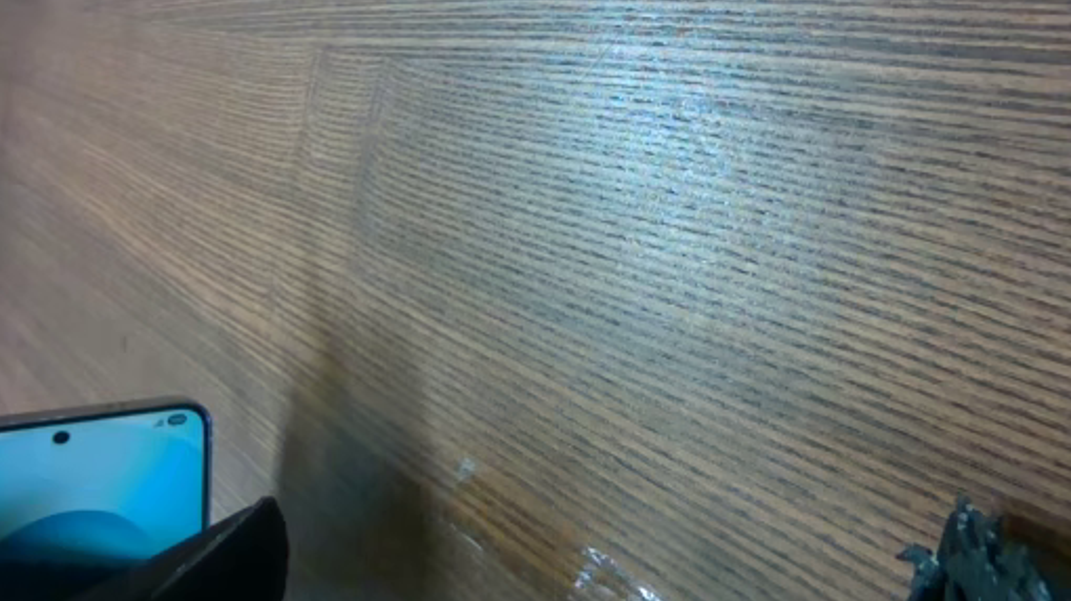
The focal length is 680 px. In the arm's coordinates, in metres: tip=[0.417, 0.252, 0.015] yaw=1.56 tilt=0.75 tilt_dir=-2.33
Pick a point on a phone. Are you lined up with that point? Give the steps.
Phone: at (78, 482)
Spot straight below the gripper: (710, 499)
Offset right in the image ≈ -0.127 m
Offset up in the image ≈ -0.004 m
Image right, in the arm's axes = (cos(yaw), sin(yaw)) = (cos(1.56), sin(1.56)) = (0.011, 1.000)
Image up, in the arm's axes = (-sin(yaw), cos(yaw)) = (-1.000, 0.011)
Move = offset right · image right + offset up · image up = -0.127 · (0.011, 1.000) + (-0.004) · (-1.000, 0.011) = (0.003, -0.127) m
New position = tip + move = (0.417, 0.252) + (0.003, -0.127) = (0.420, 0.125) m
Distance to move = √(0.003² + (-0.127)²) = 0.127 m
Lined up (within 0.02 m)? 0.127 ≥ 0.02, so no
